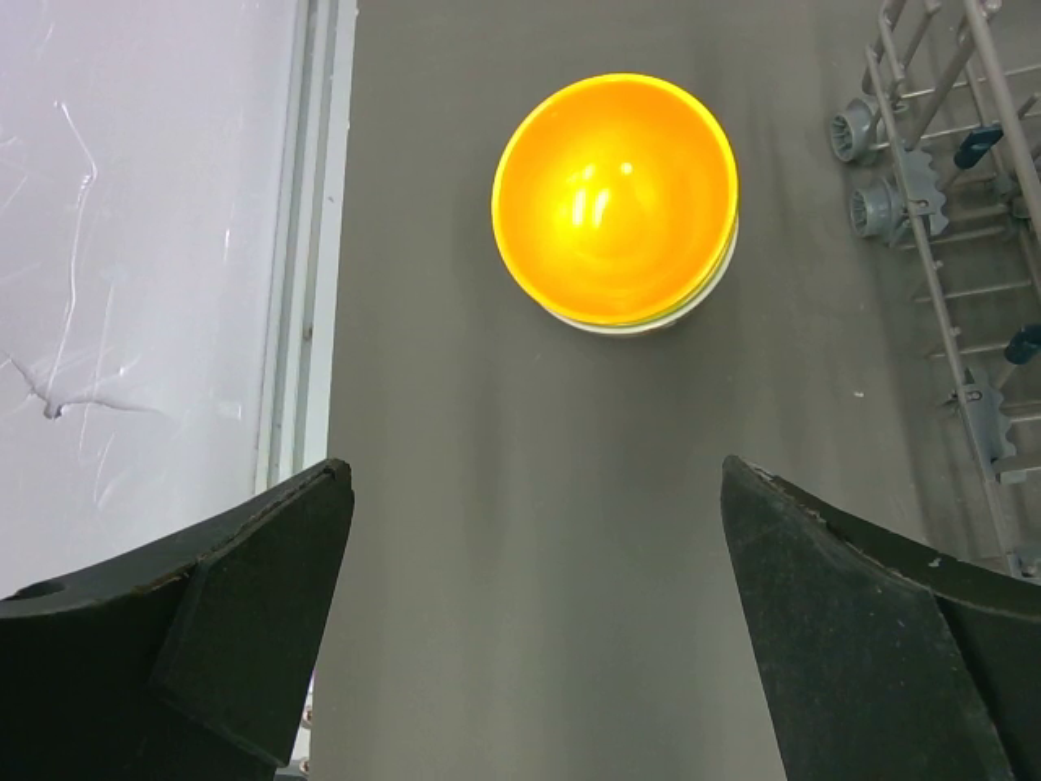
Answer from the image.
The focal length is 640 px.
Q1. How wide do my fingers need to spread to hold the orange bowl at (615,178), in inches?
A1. 4.3 in

